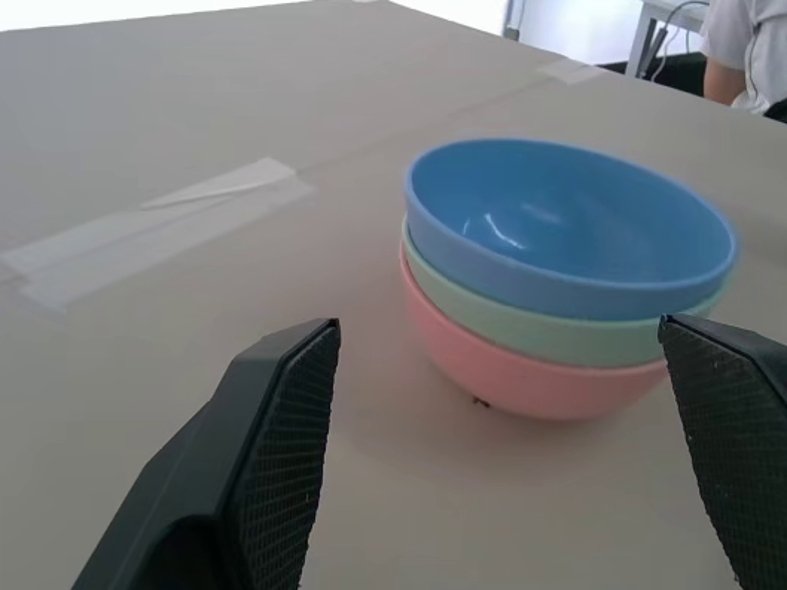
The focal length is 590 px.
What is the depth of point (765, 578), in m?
0.07
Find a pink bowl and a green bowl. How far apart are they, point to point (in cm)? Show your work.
Pink bowl: at (518, 385), depth ≈ 21.3 cm
Green bowl: at (582, 342), depth ≈ 19.6 cm
Offset across the image ≈ 2.6 cm
Depth offset = 21.3 − 19.6 = 1.7 cm
Straight-line distance = √(offset across the image² + depth offset²) = √(2.6² + 1.7²) = 3.1 cm
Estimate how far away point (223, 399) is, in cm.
7.2
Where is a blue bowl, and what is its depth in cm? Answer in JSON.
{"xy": [552, 229], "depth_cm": 29.4}
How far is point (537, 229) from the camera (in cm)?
29.4
